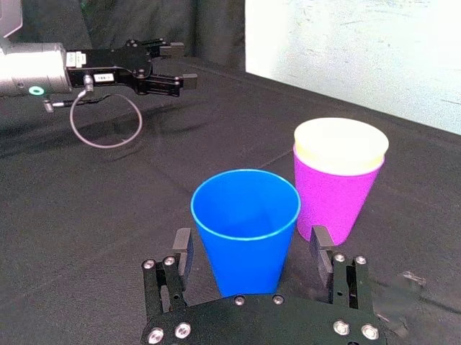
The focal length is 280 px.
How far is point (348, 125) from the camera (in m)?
0.21
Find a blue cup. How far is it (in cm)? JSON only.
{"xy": [245, 208], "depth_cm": 20.6}
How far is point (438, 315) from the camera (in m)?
0.19
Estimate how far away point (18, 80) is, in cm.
30.3
